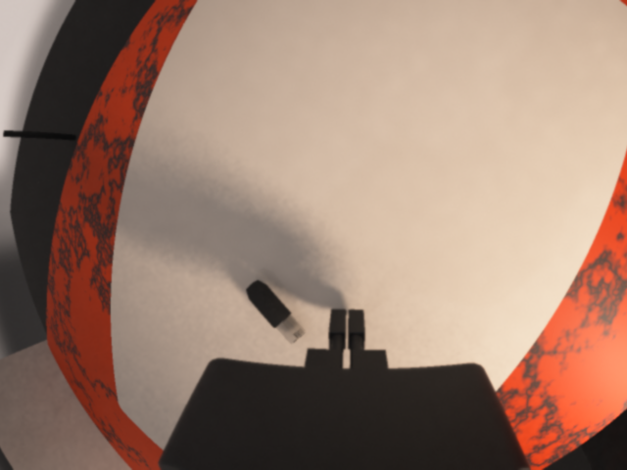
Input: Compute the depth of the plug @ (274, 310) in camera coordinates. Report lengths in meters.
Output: 0.174
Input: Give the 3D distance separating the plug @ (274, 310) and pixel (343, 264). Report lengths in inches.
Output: 2.1
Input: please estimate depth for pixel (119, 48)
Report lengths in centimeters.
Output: 136.8
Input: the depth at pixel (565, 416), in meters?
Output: 0.123
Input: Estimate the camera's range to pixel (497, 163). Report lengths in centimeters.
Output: 12.8
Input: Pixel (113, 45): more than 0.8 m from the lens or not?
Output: yes
